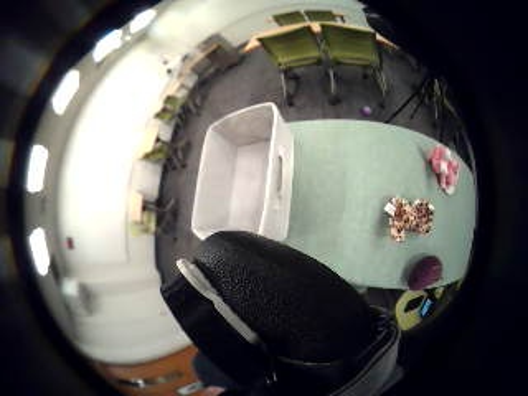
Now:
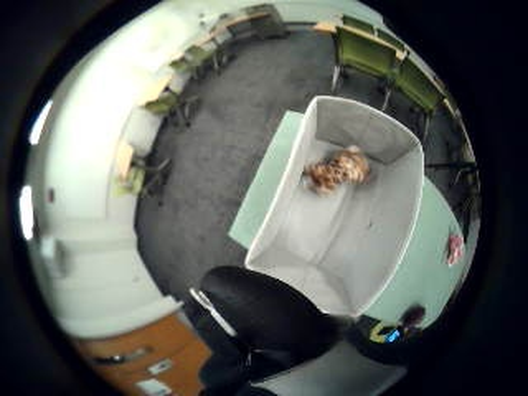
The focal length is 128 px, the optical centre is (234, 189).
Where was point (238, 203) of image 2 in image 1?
hidden
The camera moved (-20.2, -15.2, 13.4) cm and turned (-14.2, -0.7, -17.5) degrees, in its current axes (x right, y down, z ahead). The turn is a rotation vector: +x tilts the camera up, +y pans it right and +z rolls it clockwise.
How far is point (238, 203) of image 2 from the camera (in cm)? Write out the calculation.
Match in image 1: hidden, so can't triangulate
Depth by eye ≈ 128.1 cm
